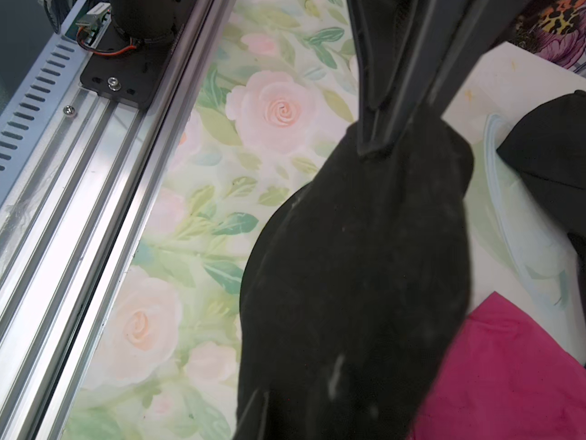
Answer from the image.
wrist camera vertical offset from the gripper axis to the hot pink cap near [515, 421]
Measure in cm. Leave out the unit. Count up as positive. -15.5
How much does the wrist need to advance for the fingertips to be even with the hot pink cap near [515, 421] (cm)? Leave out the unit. 9.5
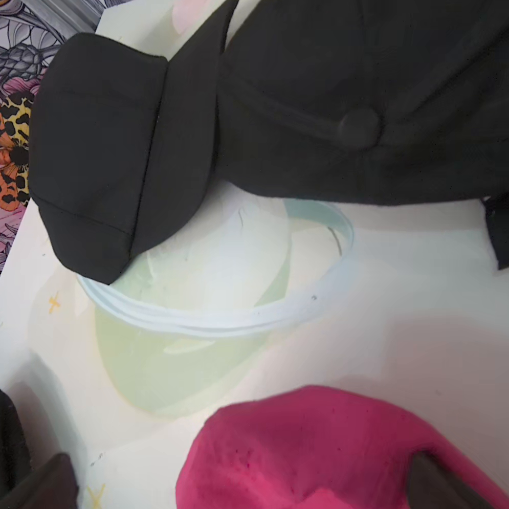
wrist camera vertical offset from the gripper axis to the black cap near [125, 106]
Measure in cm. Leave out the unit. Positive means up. 7.4
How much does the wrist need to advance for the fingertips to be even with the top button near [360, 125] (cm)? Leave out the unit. 8.3
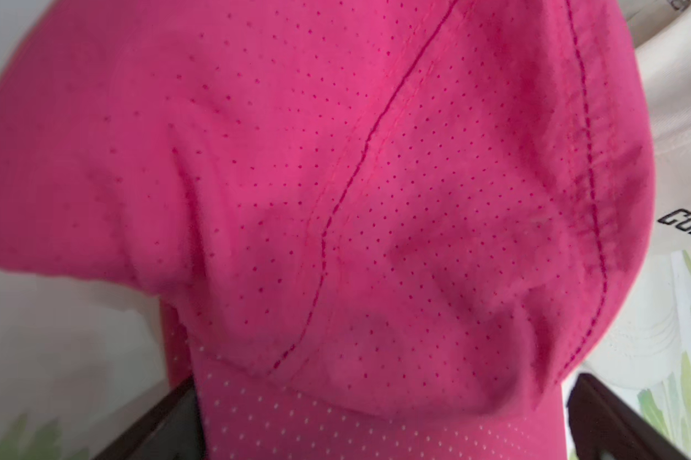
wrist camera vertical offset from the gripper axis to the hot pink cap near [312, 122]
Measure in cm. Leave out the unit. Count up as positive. 6.3
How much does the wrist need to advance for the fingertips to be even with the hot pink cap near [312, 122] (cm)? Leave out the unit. 1.5
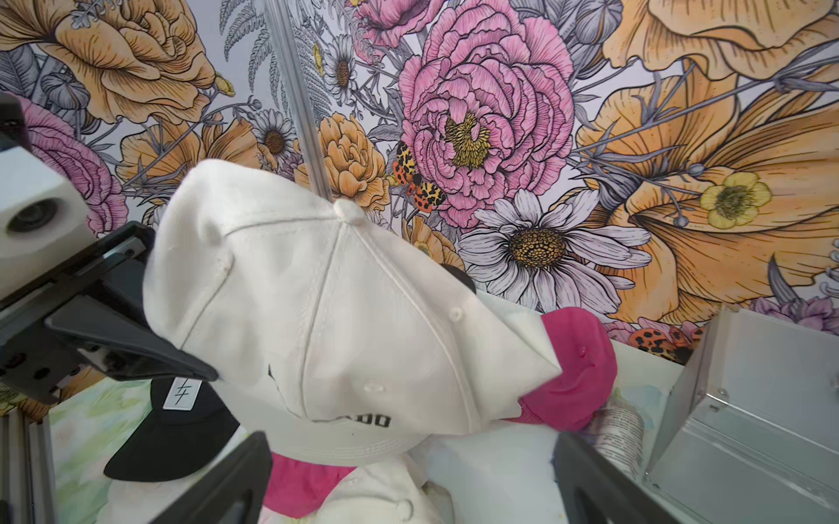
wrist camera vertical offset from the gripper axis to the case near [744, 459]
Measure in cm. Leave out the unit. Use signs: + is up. -16.6
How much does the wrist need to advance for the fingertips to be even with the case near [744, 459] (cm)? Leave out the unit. 10.4
